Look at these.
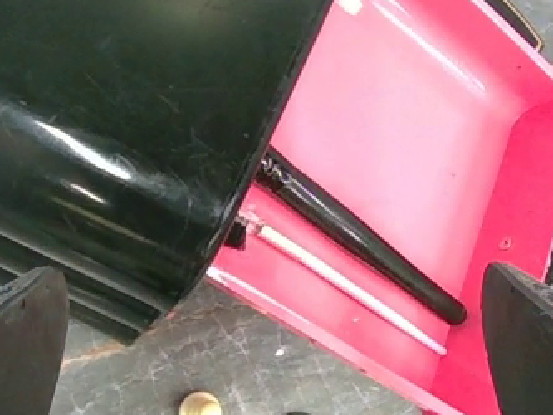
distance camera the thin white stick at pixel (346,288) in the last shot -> 11.1 inches
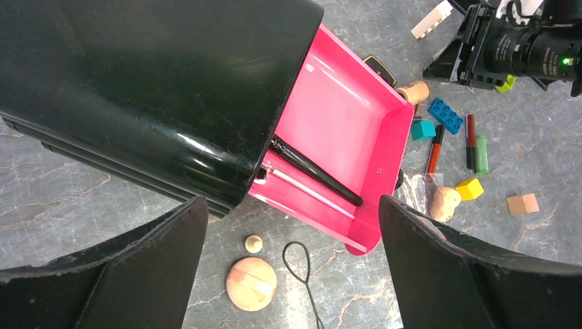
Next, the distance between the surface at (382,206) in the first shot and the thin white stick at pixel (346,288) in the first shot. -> 1.7 inches
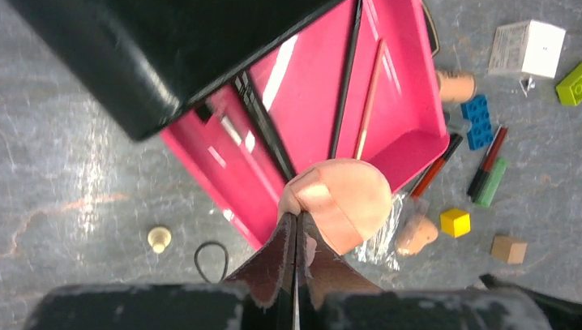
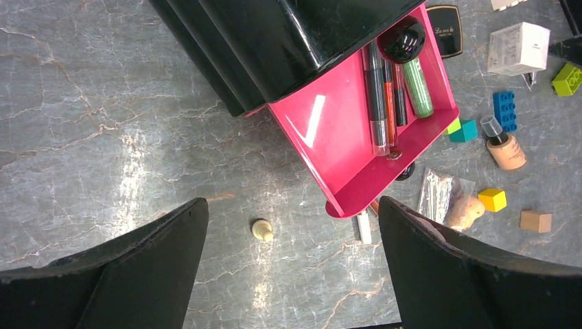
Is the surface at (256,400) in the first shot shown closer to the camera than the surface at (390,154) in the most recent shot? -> No
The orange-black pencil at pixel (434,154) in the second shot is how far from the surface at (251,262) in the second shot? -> 13.0 inches
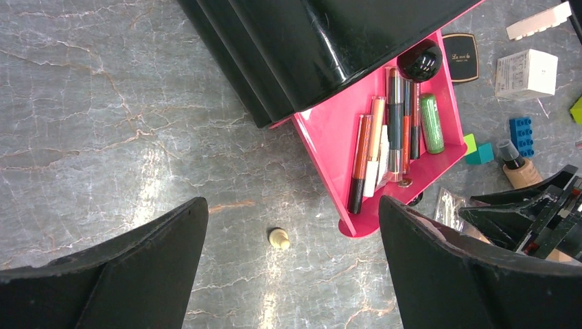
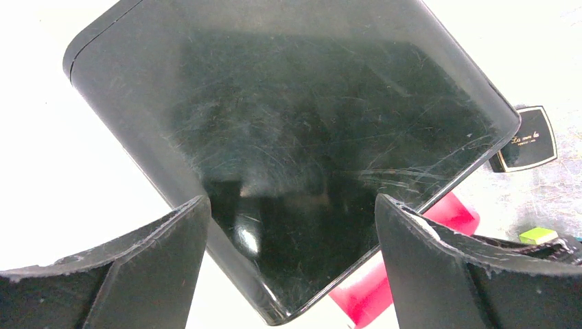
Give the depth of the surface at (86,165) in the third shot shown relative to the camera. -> 12.3 inches
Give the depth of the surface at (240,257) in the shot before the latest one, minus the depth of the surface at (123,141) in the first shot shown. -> 4.7 inches
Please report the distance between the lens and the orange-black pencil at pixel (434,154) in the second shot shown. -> 18.7 inches
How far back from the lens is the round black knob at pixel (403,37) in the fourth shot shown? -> 7.3 inches
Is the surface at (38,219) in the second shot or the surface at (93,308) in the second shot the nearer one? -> The surface at (93,308) in the second shot
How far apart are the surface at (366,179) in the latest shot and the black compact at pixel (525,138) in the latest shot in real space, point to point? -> 10.8 inches
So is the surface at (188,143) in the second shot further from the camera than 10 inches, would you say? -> No
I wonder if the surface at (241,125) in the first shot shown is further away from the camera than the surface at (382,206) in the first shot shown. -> No
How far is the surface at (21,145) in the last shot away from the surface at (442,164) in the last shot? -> 17.2 inches
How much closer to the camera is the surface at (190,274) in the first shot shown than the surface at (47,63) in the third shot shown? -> 2.9 inches
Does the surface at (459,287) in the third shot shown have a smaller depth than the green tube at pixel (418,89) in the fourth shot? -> No
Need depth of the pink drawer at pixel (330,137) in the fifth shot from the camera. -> 11.3 inches
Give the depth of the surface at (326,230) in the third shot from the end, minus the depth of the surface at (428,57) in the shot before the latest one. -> 6.1 inches
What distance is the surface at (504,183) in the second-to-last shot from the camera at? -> 17.9 inches
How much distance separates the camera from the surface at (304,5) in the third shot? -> 6.5 inches
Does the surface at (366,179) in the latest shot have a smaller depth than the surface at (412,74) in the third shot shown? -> Yes
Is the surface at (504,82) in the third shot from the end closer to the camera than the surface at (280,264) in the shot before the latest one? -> No
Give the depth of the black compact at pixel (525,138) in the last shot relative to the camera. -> 12.6 inches
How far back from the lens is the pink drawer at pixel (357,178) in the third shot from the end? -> 11.7 inches
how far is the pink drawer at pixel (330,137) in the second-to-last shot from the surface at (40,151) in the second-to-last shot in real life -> 10.4 inches
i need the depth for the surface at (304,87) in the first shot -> 11.5 inches
